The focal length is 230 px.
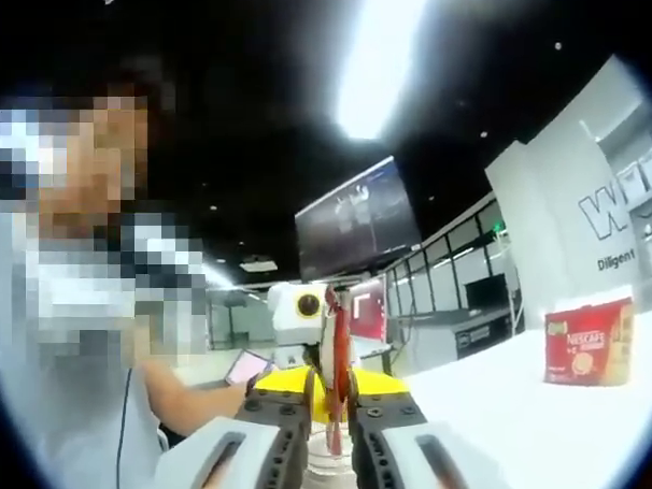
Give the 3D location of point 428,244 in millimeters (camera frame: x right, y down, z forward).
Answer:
(2254, -25, 4661)

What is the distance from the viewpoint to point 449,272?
4160 mm

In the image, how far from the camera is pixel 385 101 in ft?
5.13

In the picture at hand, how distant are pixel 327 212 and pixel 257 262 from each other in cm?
399.3

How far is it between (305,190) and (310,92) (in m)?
1.37

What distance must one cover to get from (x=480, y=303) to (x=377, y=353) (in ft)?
10.01

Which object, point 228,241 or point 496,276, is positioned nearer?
point 496,276

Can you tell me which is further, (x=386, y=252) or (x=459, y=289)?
(x=459, y=289)

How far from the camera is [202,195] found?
256.7 cm

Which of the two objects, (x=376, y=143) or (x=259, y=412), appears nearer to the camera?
(x=259, y=412)

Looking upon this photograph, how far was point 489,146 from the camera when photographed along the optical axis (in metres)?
2.00

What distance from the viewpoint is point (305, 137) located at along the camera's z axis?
2.01 metres

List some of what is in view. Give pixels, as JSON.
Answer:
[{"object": "box", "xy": [586, 343]}]

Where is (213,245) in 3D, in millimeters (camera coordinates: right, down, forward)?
(-2027, -7, 3766)

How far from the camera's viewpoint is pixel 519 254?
1.91 metres

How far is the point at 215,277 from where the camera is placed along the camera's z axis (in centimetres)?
459.1

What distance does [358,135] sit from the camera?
1.95m

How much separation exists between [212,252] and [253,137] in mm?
2783
